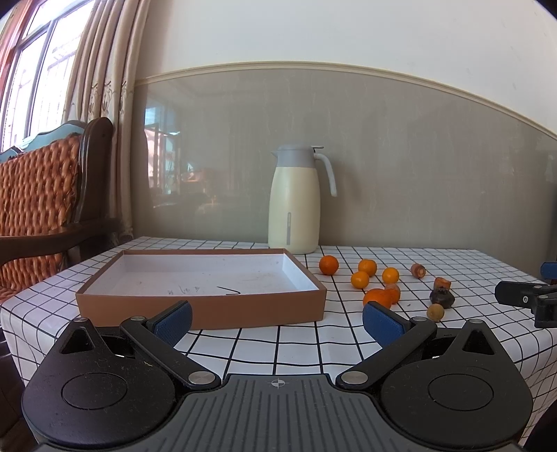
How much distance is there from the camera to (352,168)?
0.746 m

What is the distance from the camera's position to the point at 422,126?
2.291 feet

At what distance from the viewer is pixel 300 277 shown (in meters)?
0.426

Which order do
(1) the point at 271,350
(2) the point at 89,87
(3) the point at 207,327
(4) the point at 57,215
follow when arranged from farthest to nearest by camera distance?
1. (2) the point at 89,87
2. (4) the point at 57,215
3. (3) the point at 207,327
4. (1) the point at 271,350

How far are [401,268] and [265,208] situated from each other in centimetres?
43.1

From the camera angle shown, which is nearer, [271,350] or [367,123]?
[271,350]

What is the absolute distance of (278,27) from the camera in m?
0.673

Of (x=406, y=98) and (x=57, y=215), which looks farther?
(x=406, y=98)

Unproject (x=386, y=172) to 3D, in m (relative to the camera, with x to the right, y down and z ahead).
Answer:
(0.337, -0.209, 0.740)

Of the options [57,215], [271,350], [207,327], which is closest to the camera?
[271,350]

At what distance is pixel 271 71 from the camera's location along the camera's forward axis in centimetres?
69.8

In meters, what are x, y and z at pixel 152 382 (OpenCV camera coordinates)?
(-0.032, 0.037, 0.054)

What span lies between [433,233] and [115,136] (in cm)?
112.8

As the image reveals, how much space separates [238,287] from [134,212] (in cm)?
60.3

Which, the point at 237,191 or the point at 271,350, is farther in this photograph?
the point at 237,191

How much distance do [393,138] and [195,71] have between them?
0.683m

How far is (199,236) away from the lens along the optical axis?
0.817 m

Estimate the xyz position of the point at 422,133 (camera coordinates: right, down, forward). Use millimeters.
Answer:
(468, -348, 704)

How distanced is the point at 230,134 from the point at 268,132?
120 mm

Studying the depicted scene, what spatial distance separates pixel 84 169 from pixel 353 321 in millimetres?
814

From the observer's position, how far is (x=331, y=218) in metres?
0.779

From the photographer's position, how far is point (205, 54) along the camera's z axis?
0.707 m

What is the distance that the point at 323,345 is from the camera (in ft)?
0.941
